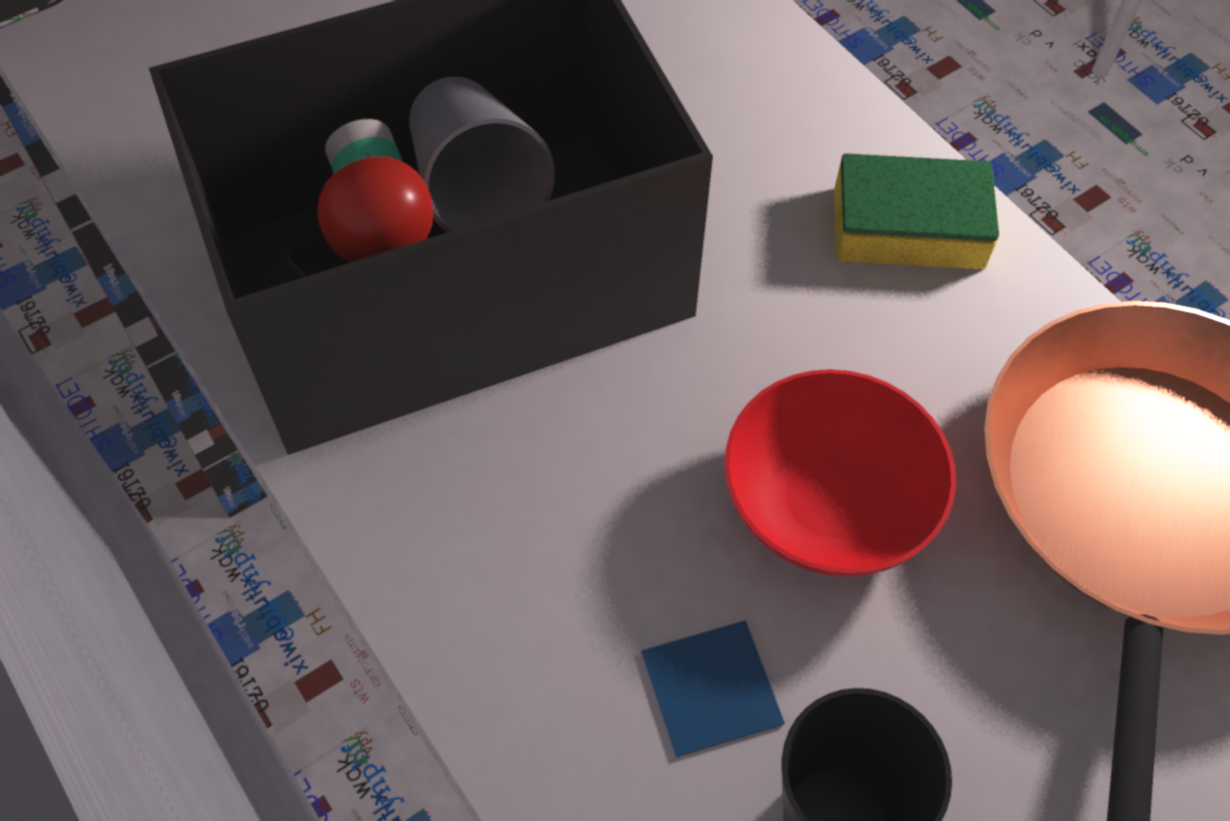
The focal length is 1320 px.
Where along the depth axis is the bowl, counting from the camera? Reply in plain English.

Estimated at 875 millimetres.

Where along the depth axis is the cup at (477, 156), counting from the camera? Reply in plain English.

Estimated at 927 millimetres.

Where along the depth axis is the sponge at (915, 211), counting from the camera? Reply in plain English.

Estimated at 943 millimetres.

